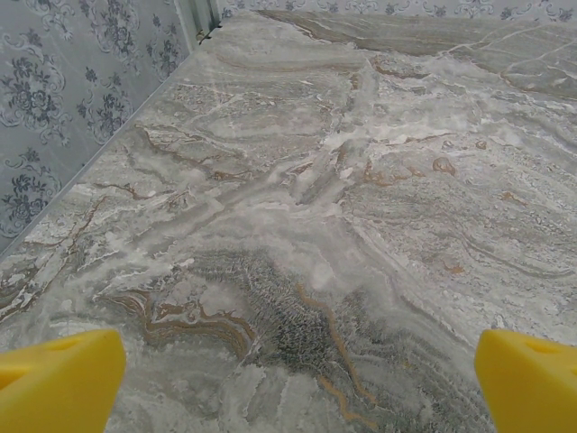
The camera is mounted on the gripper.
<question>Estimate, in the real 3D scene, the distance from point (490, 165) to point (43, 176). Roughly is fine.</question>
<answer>approx. 337 mm</answer>
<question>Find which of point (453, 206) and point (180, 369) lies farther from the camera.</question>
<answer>point (453, 206)</answer>
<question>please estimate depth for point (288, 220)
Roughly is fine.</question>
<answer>approx. 204 mm</answer>
